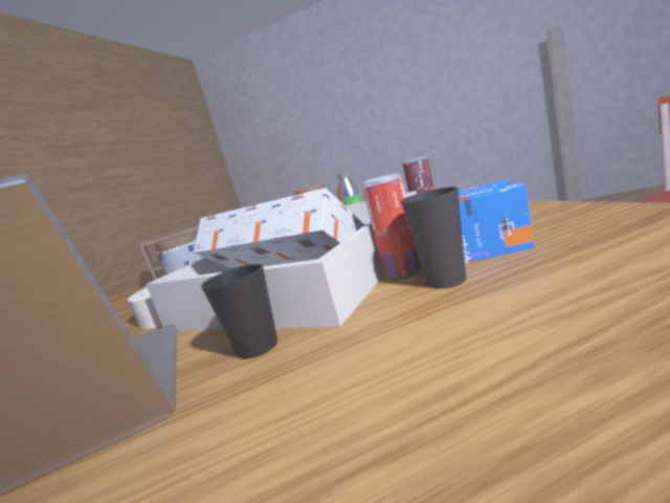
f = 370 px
I'd like the distance from the camera to the can at column 391, row 226.
18.7in

I'd like the distance from the camera to the box at column 276, row 231.
19.1in

I'd like the distance from the camera to the cup at column 438, row 235.
15.8in

I'd like the distance from the camera to the surface at column 147, row 351.
17.8in

